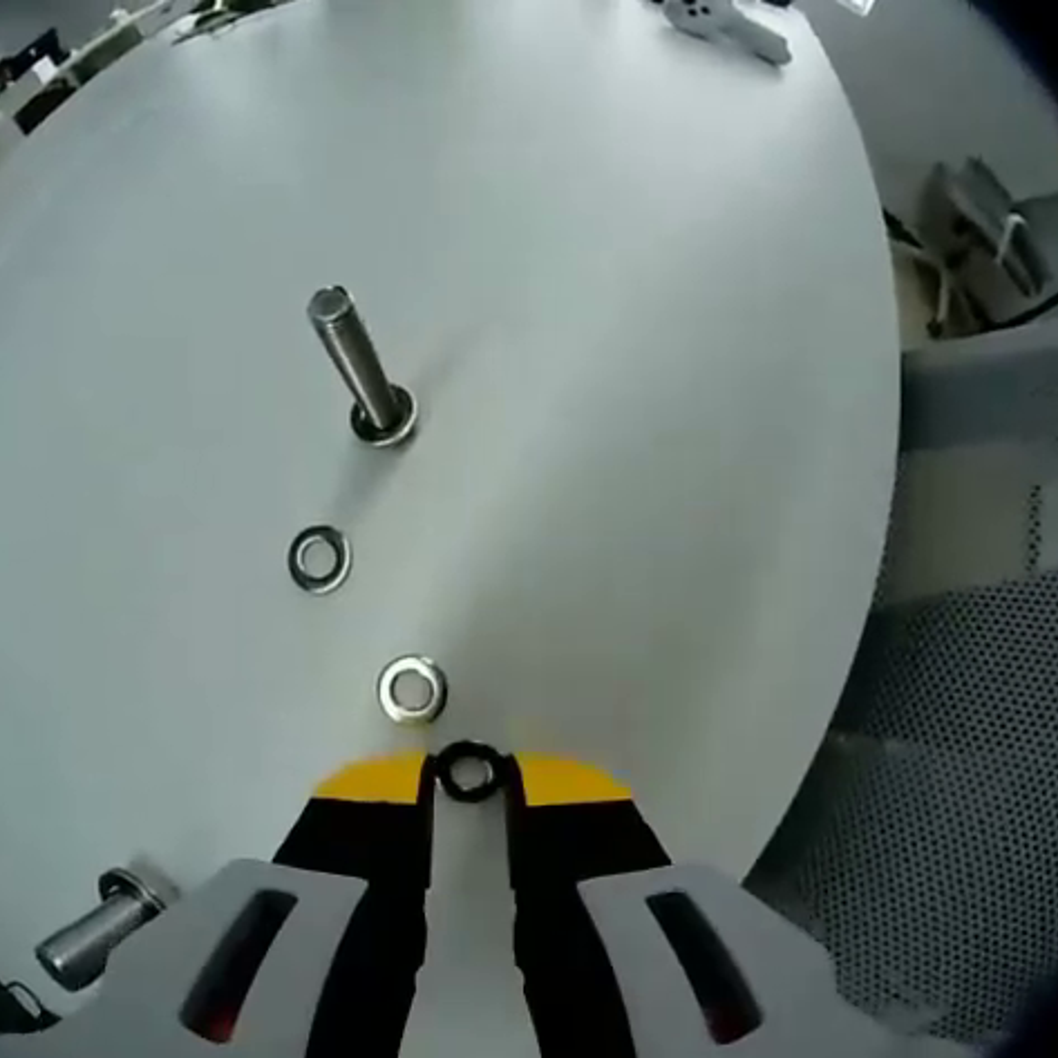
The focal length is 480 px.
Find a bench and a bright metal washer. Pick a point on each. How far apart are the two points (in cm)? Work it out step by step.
Bench: at (658, 336), depth ≈ 14.1 cm
Bright metal washer: at (414, 685), depth ≈ 12.9 cm
Offset across the image ≈ 13.7 cm
Depth offset = 14.1 − 12.9 = 1.2 cm
Straight-line distance = √(offset across the image² + depth offset²) = √(13.7² + 1.2²) = 13.8 cm
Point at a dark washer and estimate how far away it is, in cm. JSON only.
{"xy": [466, 775], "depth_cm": 12.4}
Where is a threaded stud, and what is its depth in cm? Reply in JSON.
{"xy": [354, 359], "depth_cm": 9.4}
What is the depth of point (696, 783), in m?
0.119
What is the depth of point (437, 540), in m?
0.135
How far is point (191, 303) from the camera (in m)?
0.155
